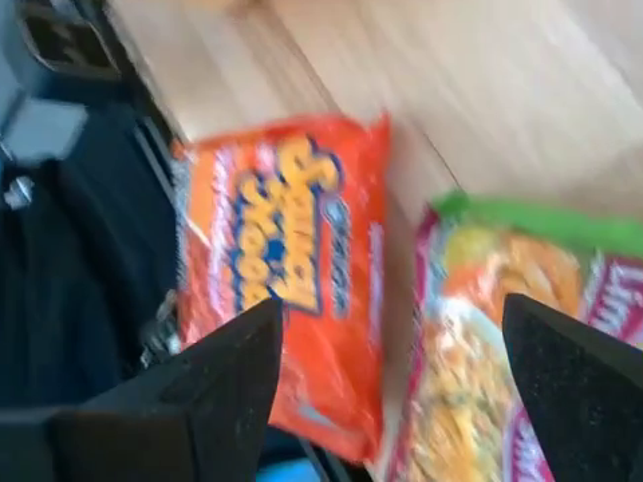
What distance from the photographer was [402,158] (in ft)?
0.64

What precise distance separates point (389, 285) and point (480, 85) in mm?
97

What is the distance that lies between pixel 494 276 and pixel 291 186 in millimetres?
93

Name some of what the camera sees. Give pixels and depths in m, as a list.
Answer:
- red packet (280,268): 0.201 m

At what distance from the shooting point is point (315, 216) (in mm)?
188

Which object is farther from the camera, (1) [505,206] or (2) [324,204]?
(2) [324,204]

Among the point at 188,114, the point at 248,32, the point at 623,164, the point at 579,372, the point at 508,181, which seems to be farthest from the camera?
the point at 188,114

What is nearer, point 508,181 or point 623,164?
point 623,164

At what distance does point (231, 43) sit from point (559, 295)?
8.10 inches

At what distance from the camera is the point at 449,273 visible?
6.26 inches

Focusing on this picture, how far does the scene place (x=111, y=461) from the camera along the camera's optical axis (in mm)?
43

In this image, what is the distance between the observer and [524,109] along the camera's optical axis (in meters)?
0.16

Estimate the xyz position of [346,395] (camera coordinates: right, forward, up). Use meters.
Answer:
(0.011, 0.189, -0.067)

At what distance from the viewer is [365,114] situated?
20.1 centimetres

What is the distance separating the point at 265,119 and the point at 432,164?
96mm

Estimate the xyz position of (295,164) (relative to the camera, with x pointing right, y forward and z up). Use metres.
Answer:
(-0.011, 0.191, 0.033)

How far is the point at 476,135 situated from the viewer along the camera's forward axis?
0.574 feet

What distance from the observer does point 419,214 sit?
0.19 m
